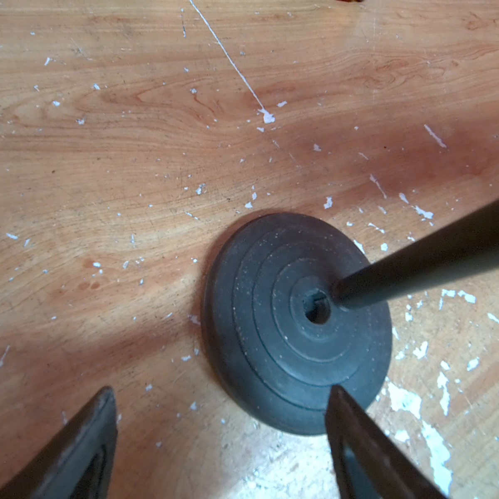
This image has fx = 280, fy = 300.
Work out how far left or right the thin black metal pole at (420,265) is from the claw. 0.062 metres to the right
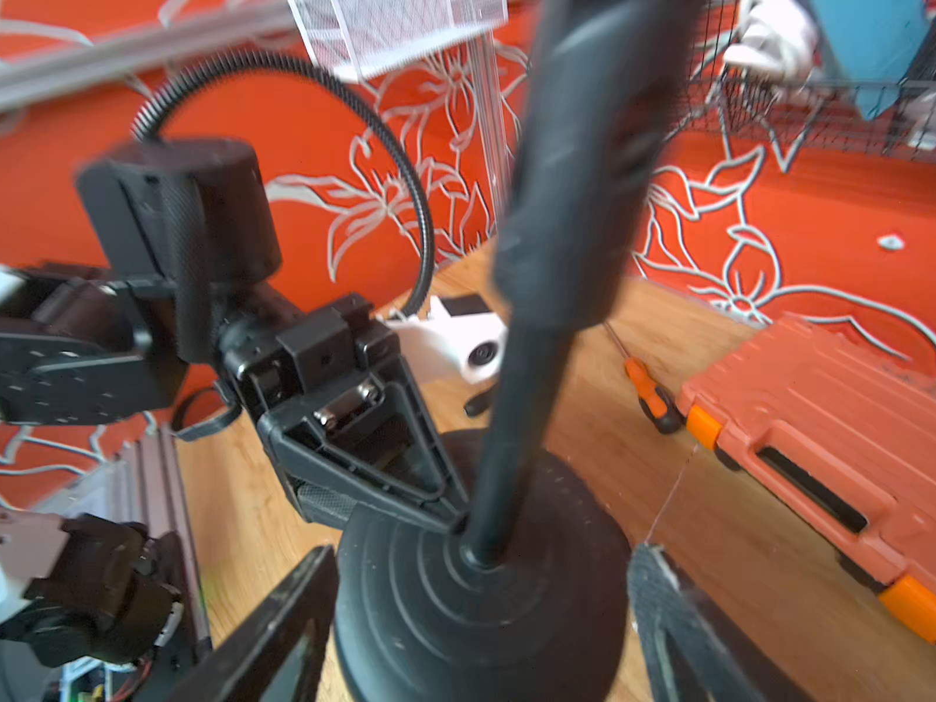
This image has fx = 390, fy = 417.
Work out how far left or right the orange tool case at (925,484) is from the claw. 0.361 metres to the right
